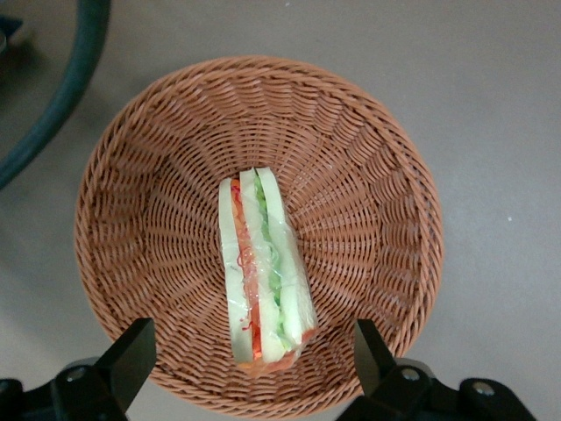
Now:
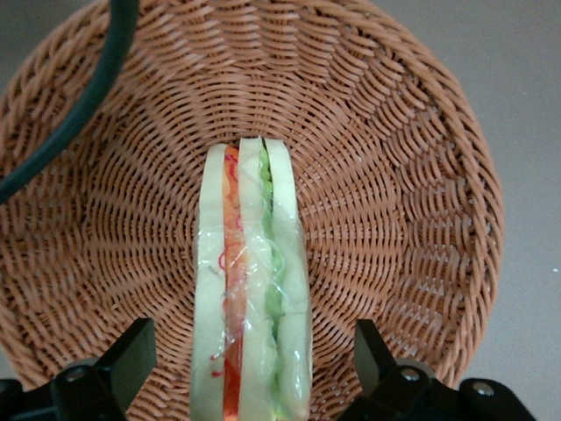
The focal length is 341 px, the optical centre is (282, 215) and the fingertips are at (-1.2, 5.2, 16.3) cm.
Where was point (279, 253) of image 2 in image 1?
[274, 249]
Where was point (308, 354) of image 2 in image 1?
[303, 310]
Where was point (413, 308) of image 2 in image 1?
[392, 269]
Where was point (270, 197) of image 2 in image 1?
[265, 212]
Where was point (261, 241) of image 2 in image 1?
[262, 243]
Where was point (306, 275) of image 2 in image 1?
[295, 260]
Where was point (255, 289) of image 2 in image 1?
[261, 275]
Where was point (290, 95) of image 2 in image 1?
[270, 131]
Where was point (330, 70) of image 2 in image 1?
[293, 108]
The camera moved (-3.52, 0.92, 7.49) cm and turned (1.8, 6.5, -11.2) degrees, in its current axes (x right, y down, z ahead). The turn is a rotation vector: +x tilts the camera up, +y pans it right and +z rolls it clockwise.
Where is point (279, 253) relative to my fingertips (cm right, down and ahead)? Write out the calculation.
Match in image 1: (274, 249)
Lens distortion: small
Corrected for the turn = (274, 249) rotated by (-1.8, -6.5, 11.2) degrees = (228, 254)
Disparity in x = 228 − 279 = -51 px
Pixels from centre = 228 − 282 = -54 px
Depth = (focal length × move right − pixels from centre × move ahead) / disparity = (341 × (-3.52) − (-54) × 7.49) / (-51) = (-1200.32 − (-404.46)) / (-51) = -795.86 / (-51) = 15.6 cm
Right of the camera = (x − centre x) × depth / focal length = (279 − 282) × 15.6 / 341 = -0.1 cm
Down from the camera = (y − centre y) × depth / focal length = (253 − 215) × 15.6 / 341 = 1.7 cm
Offset = (right, down, depth) − fingertips = (-0.1, 1.7, 15.6) − (-1.2, 5.2, 16.3) = (1.1, -3.5, -0.7) cm
Between the fingers? no
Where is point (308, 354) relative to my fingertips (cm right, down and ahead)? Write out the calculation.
Match in image 1: (303, 310)
Lens distortion: small
Corrected for the turn = (303, 310) rotated by (-1.8, -6.5, 11.2) degrees = (244, 320)
Disparity in x = 244 − 308 = -64 px
Pixels from centre = 244 − 282 = -38 px
Depth = (focal length × move right − pixels from centre × move ahead) / disparity = (341 × (-3.52) − (-38) × 7.49) / (-64) = (-1200.32 − (-284.62)) / (-64) = -915.7 / (-64) = 14.3 cm
Right of the camera = (x − centre x) × depth / focal length = (308 − 282) × 14.3 / 341 = 1.1 cm
Down from the camera = (y − centre y) × depth / focal length = (354 − 215) × 14.3 / 341 = 5.8 cm
Offset = (right, down, depth) − fingertips = (1.1, 5.8, 14.3) − (-1.2, 5.2, 16.3) = (2.3, 0.6, -2.0) cm
Between the fingers? maybe
